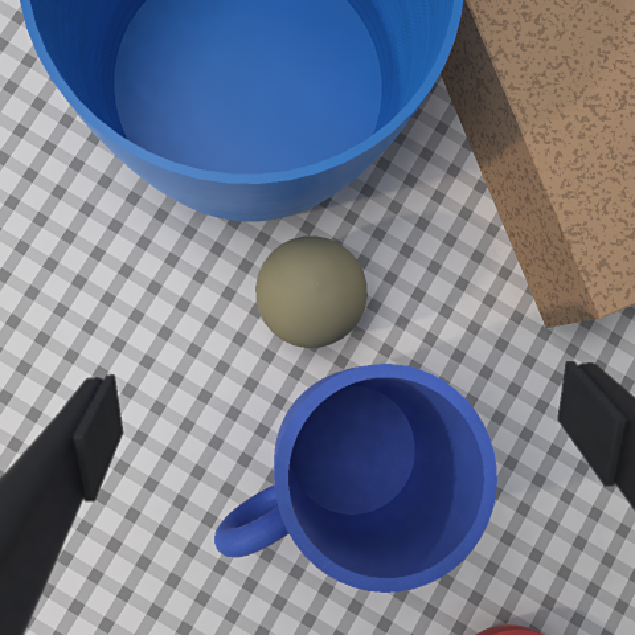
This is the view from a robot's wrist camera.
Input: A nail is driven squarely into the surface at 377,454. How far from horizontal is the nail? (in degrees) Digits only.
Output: 90
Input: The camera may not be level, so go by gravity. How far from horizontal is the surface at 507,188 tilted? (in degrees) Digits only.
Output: 90
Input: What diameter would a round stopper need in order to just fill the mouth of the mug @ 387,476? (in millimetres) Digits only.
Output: 65
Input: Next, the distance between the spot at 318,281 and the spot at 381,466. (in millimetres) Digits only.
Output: 96
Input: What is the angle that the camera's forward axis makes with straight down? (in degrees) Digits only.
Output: 7
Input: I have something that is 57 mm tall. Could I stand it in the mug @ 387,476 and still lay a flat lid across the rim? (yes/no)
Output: Yes
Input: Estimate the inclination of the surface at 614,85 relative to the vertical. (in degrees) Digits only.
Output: 90
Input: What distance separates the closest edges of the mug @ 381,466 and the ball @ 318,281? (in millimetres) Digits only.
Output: 13
